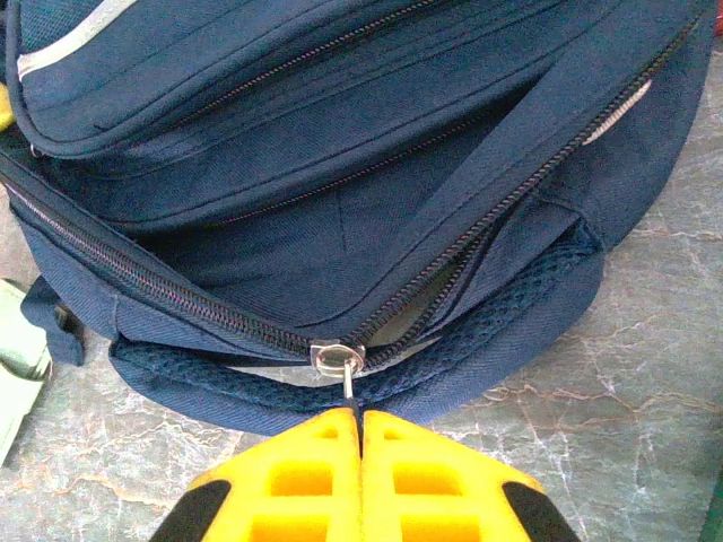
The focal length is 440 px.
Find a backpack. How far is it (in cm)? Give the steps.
Location: (339, 169)
Endpoints: (15, 217), (641, 217)
Apparent span = 641 - 15 = 626 px
Physical span ≈ 21.6 cm
Distance from the camera = focal length × physical span / apparent span = 440 × 21.6 / 626 = 15.2 cm
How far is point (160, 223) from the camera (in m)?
0.167
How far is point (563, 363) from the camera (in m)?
0.152
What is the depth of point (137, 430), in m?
0.231
